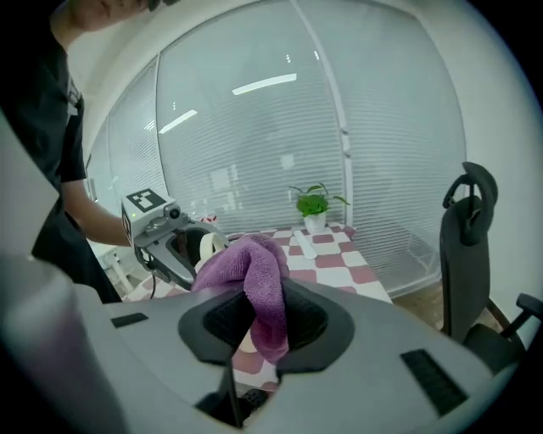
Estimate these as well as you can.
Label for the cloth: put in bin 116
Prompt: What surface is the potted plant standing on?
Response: A table with a checkered cover

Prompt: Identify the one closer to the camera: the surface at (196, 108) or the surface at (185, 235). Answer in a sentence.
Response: The surface at (185, 235) is in front.

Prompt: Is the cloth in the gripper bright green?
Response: No, it is purple.

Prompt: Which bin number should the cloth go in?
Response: Bin 116

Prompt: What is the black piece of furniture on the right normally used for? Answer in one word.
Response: Sitting

